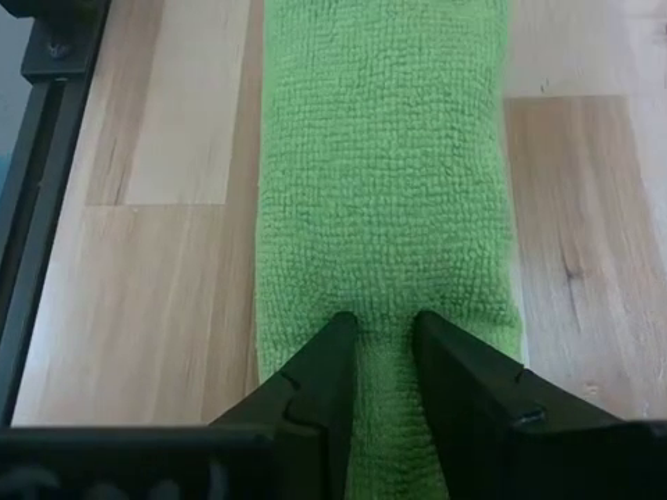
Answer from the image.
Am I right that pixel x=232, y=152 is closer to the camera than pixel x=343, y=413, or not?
no

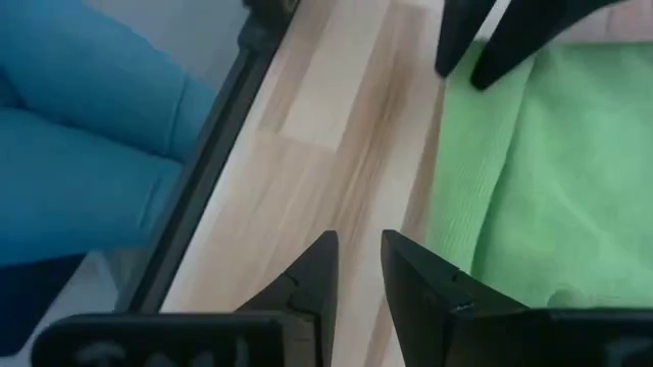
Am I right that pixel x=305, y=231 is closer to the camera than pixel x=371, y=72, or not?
yes

